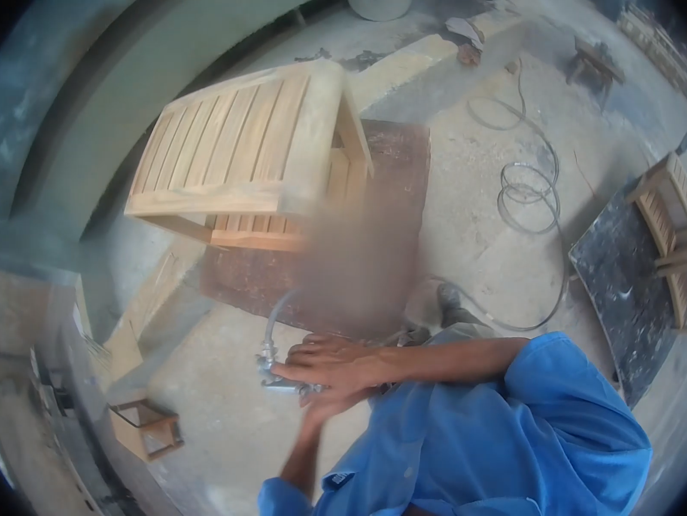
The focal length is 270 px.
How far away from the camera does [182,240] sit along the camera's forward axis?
1127 mm

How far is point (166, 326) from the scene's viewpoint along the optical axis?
1337 millimetres

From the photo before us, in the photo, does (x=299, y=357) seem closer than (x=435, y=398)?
No

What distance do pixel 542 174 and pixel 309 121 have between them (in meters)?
1.64

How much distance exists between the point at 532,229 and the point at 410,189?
38.94 inches

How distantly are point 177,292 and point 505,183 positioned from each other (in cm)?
192.6

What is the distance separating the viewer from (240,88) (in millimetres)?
403

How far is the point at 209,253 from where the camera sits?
890 mm

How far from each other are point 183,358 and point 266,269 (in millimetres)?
1496

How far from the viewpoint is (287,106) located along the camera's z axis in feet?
1.19

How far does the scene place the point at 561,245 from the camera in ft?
3.79

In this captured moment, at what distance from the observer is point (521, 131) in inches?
53.27

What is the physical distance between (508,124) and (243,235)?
176.8 cm

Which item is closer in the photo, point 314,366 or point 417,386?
point 314,366

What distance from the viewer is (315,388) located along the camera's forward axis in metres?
0.34

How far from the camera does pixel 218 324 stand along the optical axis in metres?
1.57

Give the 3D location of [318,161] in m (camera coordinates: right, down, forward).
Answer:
(-0.036, -0.135, 0.353)

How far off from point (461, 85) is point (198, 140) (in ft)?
5.68

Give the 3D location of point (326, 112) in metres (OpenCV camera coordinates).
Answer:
(-0.027, -0.223, 0.362)

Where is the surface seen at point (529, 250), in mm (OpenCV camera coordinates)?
(1034, -45, 1207)
